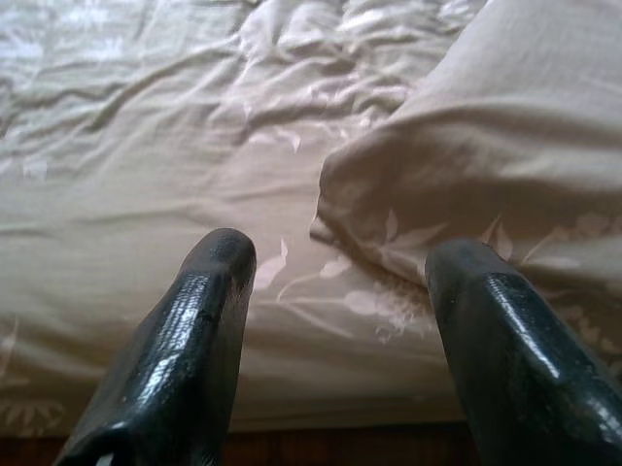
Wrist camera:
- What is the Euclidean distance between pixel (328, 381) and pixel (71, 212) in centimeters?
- 30.8 centimetres
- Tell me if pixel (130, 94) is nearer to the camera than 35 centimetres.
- no
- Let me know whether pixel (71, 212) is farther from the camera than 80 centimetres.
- no
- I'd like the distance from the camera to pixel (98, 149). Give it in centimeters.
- 44.9 centimetres
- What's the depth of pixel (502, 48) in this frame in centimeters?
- 34.2 centimetres
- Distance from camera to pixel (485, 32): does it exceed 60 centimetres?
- no
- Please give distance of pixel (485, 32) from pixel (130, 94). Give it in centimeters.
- 41.2 centimetres
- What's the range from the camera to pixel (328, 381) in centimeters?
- 34.0 centimetres
